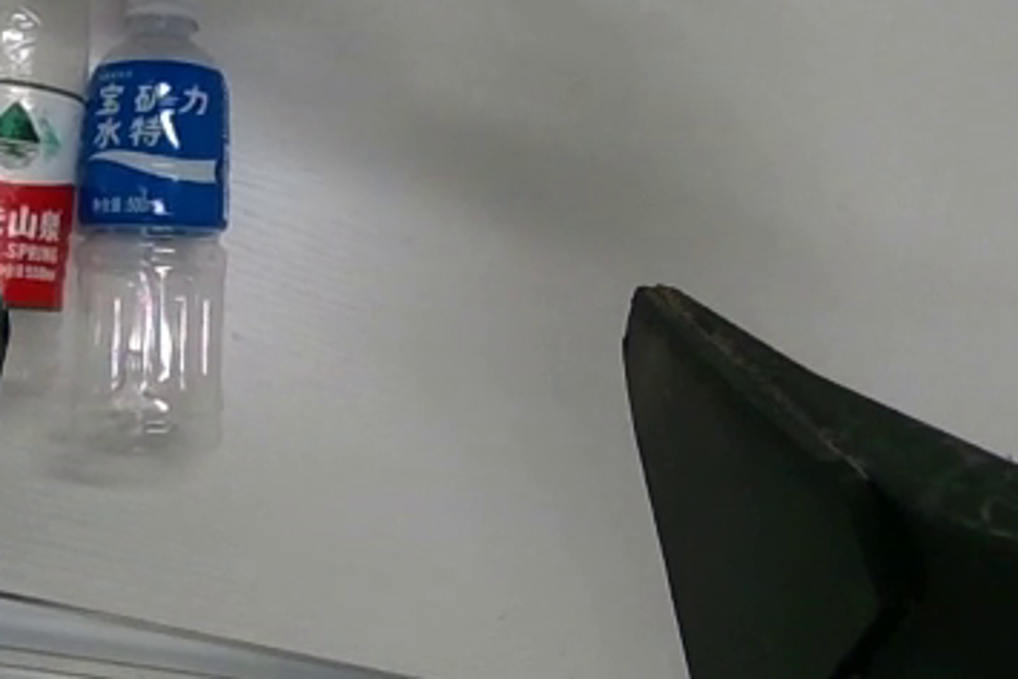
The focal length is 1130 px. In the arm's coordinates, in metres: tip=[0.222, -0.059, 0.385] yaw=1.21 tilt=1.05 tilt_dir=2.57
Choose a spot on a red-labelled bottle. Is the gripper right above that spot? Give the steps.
Red-labelled bottle: at (10, 67)
Where the gripper would land: (51, 317)
Error right in the image ≈ -0.025 m
Error up in the image ≈ 0.098 m
Image right, in the arm's axes = (cos(yaw), sin(yaw)) = (cos(1.21), sin(1.21)) = (0.353, 0.936)
Image up, in the arm's axes = (-sin(yaw), cos(yaw)) = (-0.936, 0.353)
Move = error right × image right + error up × image up = -0.025 × (0.353, 0.936) + 0.098 × (-0.936, 0.353) = (-0.101, 0.011) m
Target = tip + move = (0.222, -0.059) + (-0.101, 0.011) = (0.121, -0.048) m
Length of the move = √((-0.101)² + 0.011²) = 0.102 m
Lined up (within 0.02 m)? 0.102 ≥ 0.02, so no
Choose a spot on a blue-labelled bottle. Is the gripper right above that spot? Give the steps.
Blue-labelled bottle: at (156, 110)
Where the gripper would land: (51, 317)
Error right in the image ≈ 0.033 m
Error up in the image ≈ 0.084 m
Image right, in the arm's axes = (cos(yaw), sin(yaw)) = (cos(1.21), sin(1.21)) = (0.353, 0.936)
Image up, in the arm's axes = (-sin(yaw), cos(yaw)) = (-0.936, 0.353)
Move = error right × image right + error up × image up = 0.033 × (0.353, 0.936) + 0.084 × (-0.936, 0.353) = (-0.067, 0.061) m
Target = tip + move = (0.222, -0.059) + (-0.067, 0.061) = (0.155, 0.002) m
Length of the move = √((-0.067)² + 0.061²) = 0.091 m
Lined up (within 0.02 m)? 0.091 ≥ 0.02, so no
